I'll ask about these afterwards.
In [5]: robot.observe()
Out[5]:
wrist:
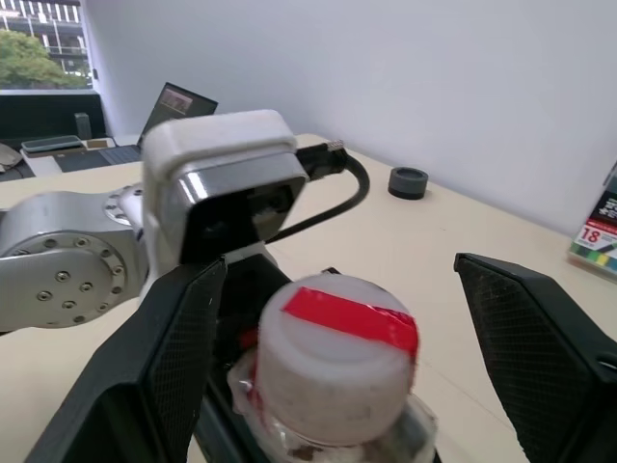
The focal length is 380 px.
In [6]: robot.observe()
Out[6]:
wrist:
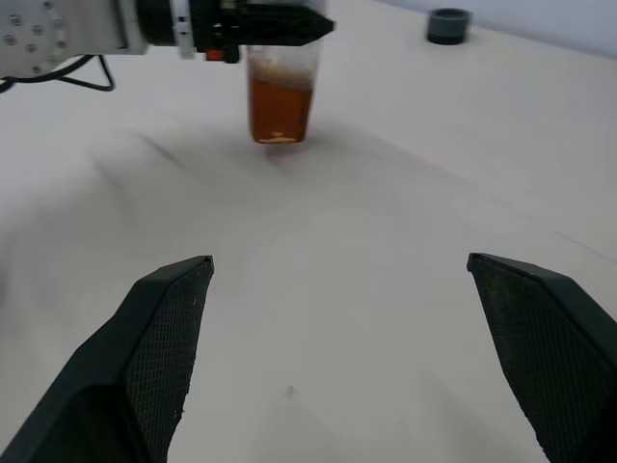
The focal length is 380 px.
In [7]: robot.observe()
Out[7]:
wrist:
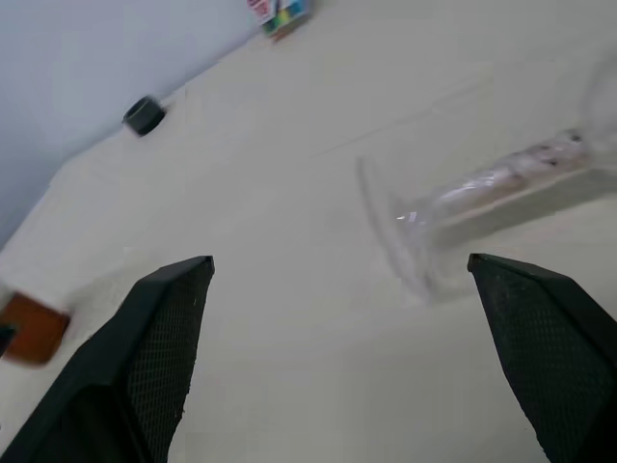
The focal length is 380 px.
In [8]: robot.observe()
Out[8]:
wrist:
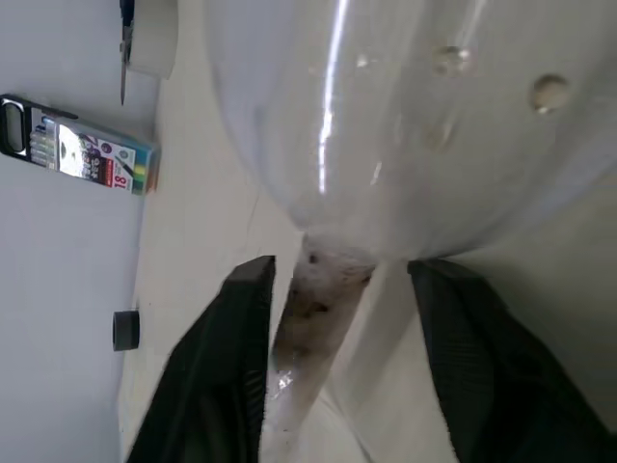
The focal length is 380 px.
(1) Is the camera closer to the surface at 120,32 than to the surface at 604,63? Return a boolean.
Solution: false
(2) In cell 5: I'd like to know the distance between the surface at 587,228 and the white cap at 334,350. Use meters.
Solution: ~0.532 m
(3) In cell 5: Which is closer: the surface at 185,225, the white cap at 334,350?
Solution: the white cap at 334,350
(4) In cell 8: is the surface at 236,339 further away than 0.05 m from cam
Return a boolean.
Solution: true
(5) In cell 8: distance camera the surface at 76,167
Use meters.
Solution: ~0.485 m
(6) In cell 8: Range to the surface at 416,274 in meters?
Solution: ~0.086 m
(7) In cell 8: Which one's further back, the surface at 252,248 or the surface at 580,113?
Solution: the surface at 252,248
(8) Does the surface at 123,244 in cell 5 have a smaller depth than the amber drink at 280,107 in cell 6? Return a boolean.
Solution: true
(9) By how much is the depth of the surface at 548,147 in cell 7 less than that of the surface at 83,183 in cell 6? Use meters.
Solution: 0.191 m
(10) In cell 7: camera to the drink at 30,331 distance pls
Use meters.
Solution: ~0.353 m
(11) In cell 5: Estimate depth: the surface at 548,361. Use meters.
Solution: ~0.067 m
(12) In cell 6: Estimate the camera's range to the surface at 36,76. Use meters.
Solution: ~0.265 m
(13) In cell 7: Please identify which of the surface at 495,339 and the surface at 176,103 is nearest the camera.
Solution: the surface at 495,339
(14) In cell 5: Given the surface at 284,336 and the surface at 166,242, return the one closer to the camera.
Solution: the surface at 284,336
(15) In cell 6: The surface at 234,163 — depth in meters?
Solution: ~0.370 m
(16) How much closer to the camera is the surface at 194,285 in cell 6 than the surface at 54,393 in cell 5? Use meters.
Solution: 0.178 m
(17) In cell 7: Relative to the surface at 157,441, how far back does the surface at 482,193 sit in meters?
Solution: ~0.113 m
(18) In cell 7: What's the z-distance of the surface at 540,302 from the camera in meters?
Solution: ~0.073 m
